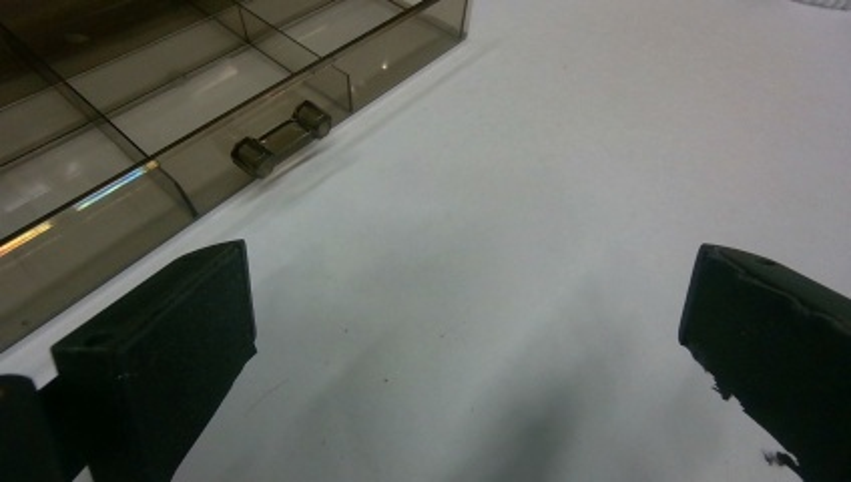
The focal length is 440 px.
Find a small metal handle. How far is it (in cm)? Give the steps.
Position in the image: (257, 155)
Edges: (240, 167), (323, 110)
Span in pixels = √((323 - 240)² + (167 - 110)²) = 101 px
Actual span ≈ 3.4 cm
Distance from the camera = focal length · actual span / span in pixels = 440 · 3.4 / 101 = 14.8 cm
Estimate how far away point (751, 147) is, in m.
0.181
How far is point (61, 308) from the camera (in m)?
0.122
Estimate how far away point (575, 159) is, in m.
0.169
